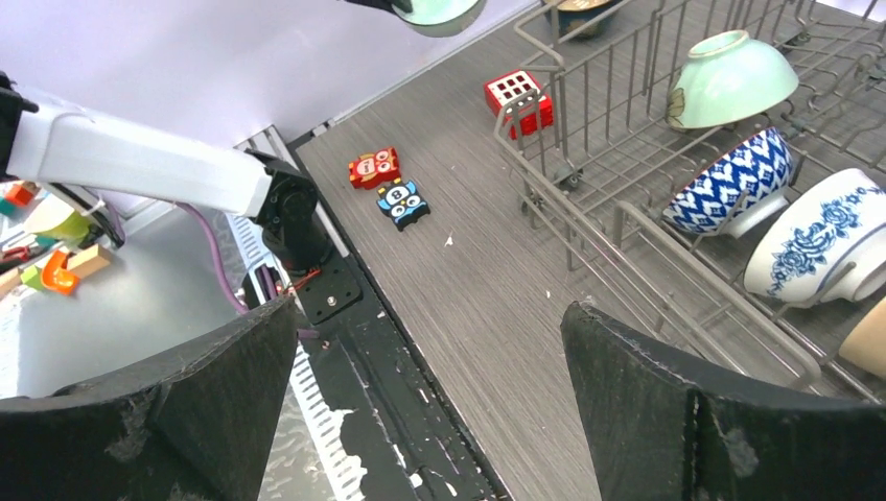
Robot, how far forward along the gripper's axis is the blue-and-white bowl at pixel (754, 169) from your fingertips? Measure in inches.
About 7.9 inches
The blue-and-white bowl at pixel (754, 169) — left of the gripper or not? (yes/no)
No
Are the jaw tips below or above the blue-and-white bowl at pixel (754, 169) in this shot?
Below
